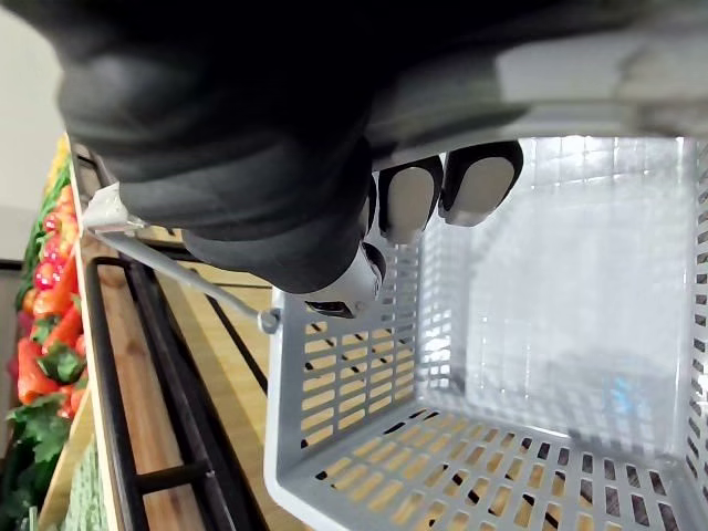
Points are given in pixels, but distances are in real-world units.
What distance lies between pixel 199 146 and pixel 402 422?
344mm

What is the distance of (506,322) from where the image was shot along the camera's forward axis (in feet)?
1.069

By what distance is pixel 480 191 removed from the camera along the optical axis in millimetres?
98

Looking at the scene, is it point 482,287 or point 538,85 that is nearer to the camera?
point 538,85

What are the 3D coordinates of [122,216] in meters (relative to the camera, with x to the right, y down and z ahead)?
(-0.068, -0.019, 0.102)

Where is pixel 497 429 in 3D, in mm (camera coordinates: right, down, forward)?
(142, 142, 311)

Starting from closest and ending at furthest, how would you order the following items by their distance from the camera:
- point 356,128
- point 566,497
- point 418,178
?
point 356,128, point 418,178, point 566,497

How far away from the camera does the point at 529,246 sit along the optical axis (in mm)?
311

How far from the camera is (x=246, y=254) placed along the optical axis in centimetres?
7.5

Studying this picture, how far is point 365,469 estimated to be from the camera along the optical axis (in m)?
0.276

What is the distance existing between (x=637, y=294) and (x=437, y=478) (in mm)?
215

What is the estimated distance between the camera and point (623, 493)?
8.68 inches

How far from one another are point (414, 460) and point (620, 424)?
16.8 cm

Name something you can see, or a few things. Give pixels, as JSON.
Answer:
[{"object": "thin handle", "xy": [178, 267]}]

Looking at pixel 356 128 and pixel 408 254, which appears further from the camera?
pixel 408 254

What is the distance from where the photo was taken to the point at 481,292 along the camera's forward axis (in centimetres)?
34.1

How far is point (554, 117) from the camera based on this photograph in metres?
0.067

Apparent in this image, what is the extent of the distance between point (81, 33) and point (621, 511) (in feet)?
1.050
